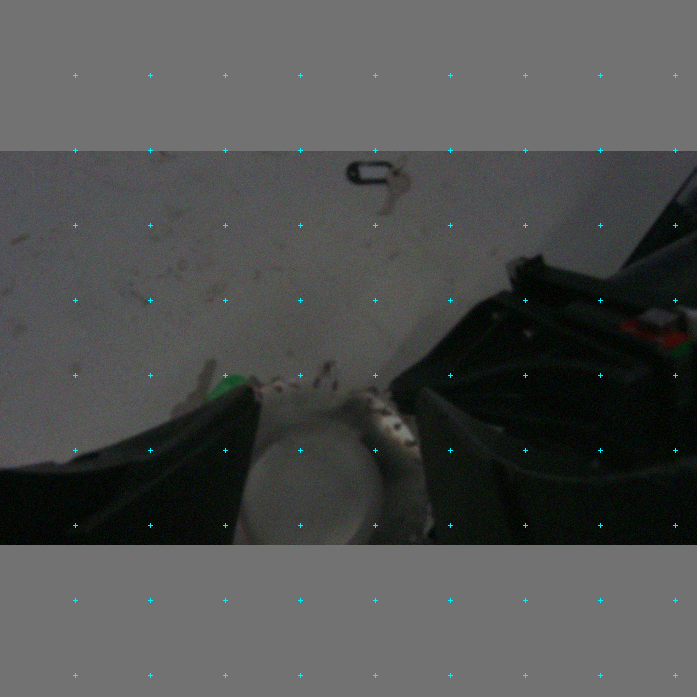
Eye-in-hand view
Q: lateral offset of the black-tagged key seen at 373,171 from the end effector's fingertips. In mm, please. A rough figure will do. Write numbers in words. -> Right: twenty-seven millimetres
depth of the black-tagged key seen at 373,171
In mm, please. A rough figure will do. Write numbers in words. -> Three hundred twenty-six millimetres
